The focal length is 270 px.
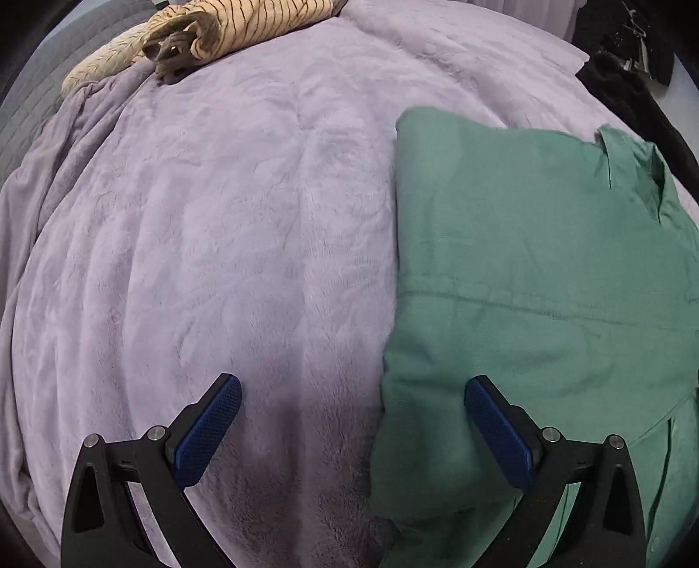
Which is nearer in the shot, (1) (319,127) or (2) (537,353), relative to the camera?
(2) (537,353)

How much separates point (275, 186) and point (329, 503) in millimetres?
175

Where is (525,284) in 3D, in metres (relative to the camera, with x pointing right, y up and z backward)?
(0.087, 0.006, -0.111)

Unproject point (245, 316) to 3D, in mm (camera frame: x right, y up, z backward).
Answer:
(-50, -10, -125)

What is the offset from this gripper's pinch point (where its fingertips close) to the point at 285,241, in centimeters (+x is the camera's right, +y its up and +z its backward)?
(-3.3, 6.3, -0.5)

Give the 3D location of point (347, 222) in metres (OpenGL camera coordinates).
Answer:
(0.000, 0.038, -0.136)

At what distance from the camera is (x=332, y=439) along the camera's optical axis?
0.10 metres

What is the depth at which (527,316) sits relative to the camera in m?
0.11

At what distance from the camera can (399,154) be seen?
142 mm

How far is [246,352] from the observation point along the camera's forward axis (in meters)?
0.12

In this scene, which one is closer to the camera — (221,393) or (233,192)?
(221,393)

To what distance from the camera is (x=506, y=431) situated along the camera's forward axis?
68 mm

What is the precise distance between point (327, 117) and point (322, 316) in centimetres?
15.8

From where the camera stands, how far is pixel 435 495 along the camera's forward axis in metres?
0.08

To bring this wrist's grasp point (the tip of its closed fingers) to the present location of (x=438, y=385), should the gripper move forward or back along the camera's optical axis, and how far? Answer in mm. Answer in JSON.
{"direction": "back", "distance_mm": 29}

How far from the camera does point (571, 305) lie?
10.5 centimetres

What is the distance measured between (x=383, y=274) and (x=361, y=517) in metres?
0.12

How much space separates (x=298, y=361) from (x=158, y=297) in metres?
0.10

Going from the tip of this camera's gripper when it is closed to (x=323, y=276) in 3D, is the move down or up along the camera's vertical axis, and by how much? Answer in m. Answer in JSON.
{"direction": "up", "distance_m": 0.044}

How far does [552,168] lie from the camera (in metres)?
0.13

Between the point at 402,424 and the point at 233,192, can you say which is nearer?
the point at 402,424

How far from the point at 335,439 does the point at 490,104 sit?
27.9 centimetres

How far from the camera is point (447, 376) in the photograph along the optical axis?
0.333 ft

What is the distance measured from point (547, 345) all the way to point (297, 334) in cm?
11.9

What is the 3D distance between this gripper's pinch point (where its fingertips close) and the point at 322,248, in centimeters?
6.0
